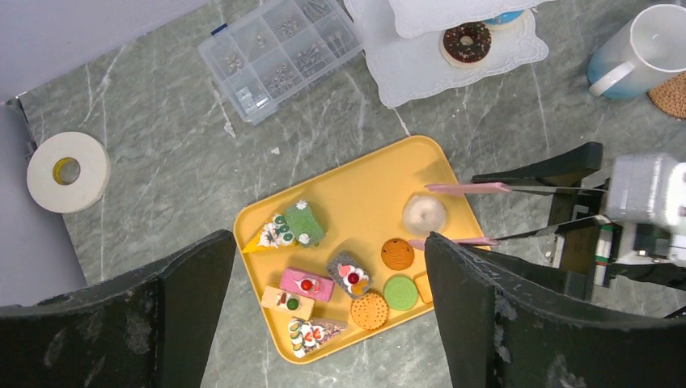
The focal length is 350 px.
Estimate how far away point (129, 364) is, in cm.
7.7
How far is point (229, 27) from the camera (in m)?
0.49
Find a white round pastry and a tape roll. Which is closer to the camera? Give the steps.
White round pastry: pixel (425, 213), depth ≈ 45.3 cm
Tape roll: pixel (69, 171), depth ≈ 51.3 cm
Compare the depths: 45.3 < 51.3
Closer: white round pastry
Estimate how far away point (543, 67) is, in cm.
50.4
